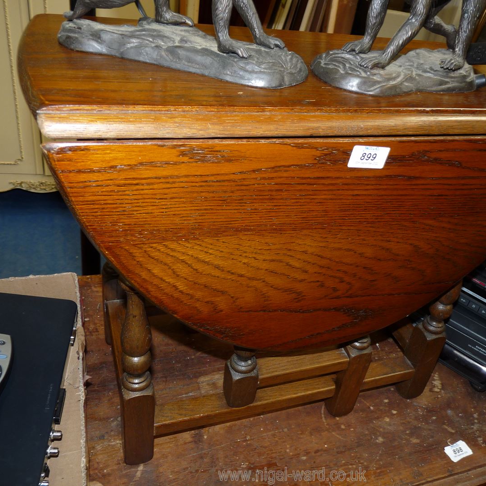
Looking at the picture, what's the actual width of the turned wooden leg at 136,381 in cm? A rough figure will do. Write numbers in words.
Four centimetres
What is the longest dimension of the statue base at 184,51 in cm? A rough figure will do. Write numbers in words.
Twenty-nine centimetres
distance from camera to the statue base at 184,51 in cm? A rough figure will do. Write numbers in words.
Eighty-five centimetres
